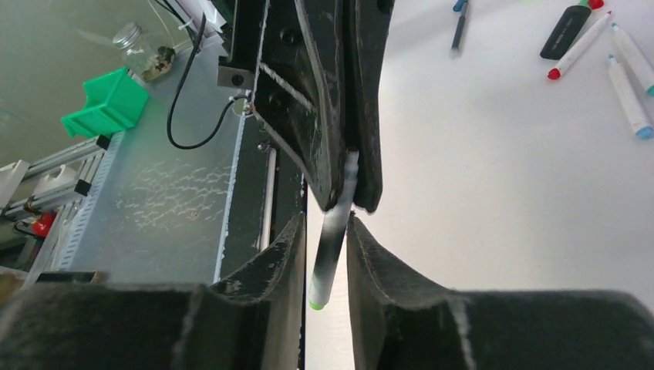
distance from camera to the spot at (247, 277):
8 cm.
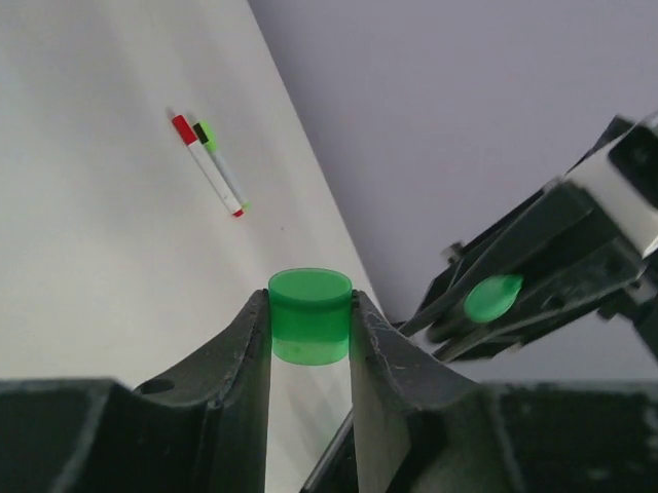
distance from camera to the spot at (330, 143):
73 cm.
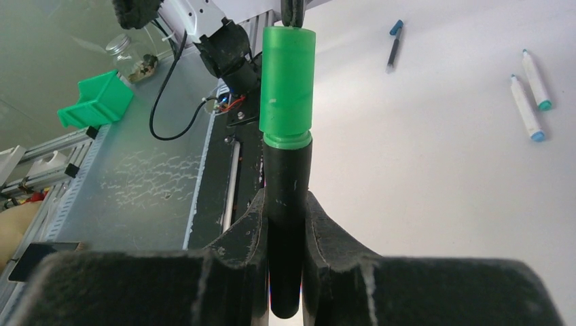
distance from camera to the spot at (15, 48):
118 cm.
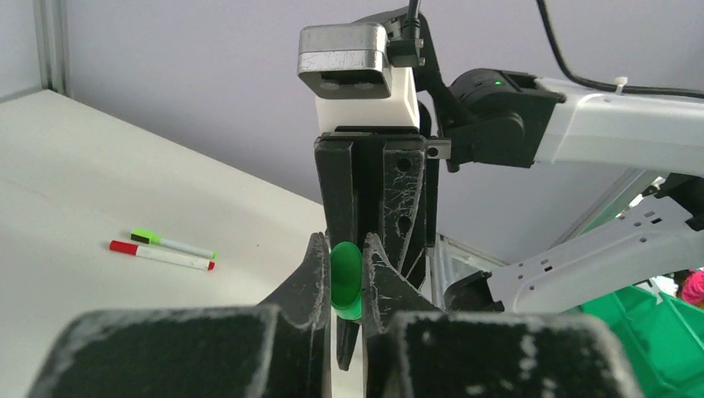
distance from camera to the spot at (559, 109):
25 cm.
